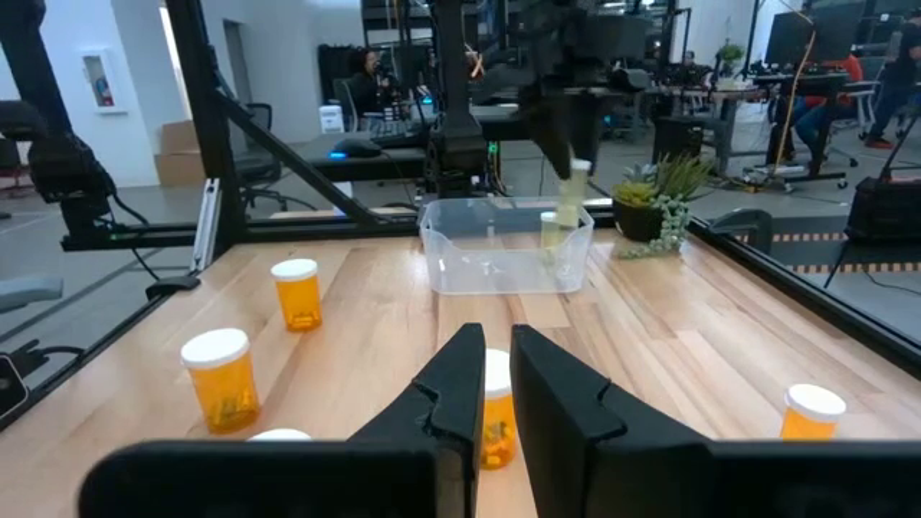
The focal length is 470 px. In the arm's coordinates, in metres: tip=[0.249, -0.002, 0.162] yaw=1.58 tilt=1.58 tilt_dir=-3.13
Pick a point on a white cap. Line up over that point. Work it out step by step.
White cap: at (219, 346)
Where the gripper would land: below the image
Error right in the image ≈ -0.185 m
Error up in the image ≈ 0.197 m
Image right, in the arm's axes = (cos(yaw), sin(yaw)) = (cos(1.58), sin(1.58)) = (-0.009, 1.000)
Image up, in the arm's axes = (-sin(yaw), cos(yaw)) = (-1.000, -0.009)
Move = error right × image right + error up × image up = -0.185 × (-0.009, 1.000) + 0.197 × (-1.000, -0.009) = (-0.195, -0.187) m
Target = tip + move = (0.249, -0.002) + (-0.195, -0.187) = (0.054, -0.189) m
Length of the move = √((-0.195)² + (-0.187)²) = 0.270 m
Lined up before moving (within 0.02 m)? 0.270 ≥ 0.02, so no
